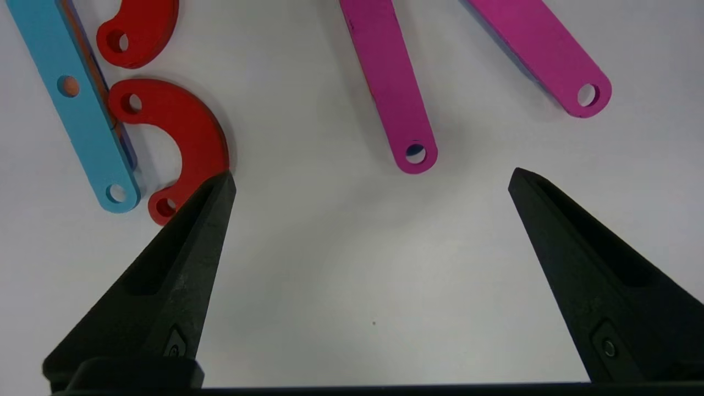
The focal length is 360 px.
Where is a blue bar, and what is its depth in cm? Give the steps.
Location: (82, 104)
Endpoints: (57, 110), (107, 87)
Apparent span = √((107 − 57)² + (110 − 87)²) = 55 px
True span ≈ 2.3 cm
Depth = focal length × true span / apparent span = 360 × 2.3 / 55 = 15.1 cm
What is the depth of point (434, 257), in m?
0.186
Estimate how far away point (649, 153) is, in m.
0.169
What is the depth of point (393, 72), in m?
0.152
